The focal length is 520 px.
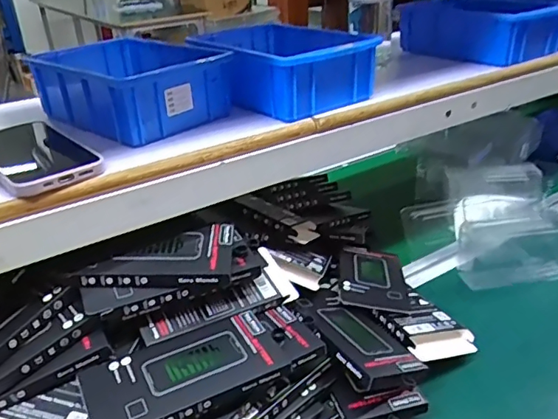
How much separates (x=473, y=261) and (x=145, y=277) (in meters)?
0.40

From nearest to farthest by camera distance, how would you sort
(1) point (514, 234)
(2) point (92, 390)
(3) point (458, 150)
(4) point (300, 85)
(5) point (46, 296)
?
(2) point (92, 390) → (5) point (46, 296) → (4) point (300, 85) → (1) point (514, 234) → (3) point (458, 150)

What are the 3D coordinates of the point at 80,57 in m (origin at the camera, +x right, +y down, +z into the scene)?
(-0.223, -0.171, 0.589)

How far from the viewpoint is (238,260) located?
48.1cm

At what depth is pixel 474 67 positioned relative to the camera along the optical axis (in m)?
0.72

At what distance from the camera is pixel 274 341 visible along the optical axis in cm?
44.1

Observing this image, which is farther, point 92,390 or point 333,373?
point 333,373

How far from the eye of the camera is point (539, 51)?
719 millimetres

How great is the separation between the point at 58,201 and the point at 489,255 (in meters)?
0.50

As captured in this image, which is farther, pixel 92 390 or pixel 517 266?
pixel 517 266

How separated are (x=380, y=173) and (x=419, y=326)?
0.47 metres

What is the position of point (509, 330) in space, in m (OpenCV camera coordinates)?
(0.289, 0.151, 0.656)

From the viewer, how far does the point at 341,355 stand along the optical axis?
1.530 ft

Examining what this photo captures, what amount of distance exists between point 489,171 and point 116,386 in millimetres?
573

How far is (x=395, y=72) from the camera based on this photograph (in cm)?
82.6

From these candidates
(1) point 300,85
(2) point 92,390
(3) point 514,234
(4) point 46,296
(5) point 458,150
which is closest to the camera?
(2) point 92,390

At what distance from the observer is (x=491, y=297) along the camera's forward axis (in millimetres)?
650

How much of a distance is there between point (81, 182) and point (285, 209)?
1.030 feet

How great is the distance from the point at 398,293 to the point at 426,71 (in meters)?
0.38

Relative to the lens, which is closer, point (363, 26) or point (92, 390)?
point (92, 390)

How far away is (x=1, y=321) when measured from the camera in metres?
0.42

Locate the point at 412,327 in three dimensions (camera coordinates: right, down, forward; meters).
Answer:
(0.136, 0.120, 0.532)

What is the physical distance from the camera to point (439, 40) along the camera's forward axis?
2.437ft
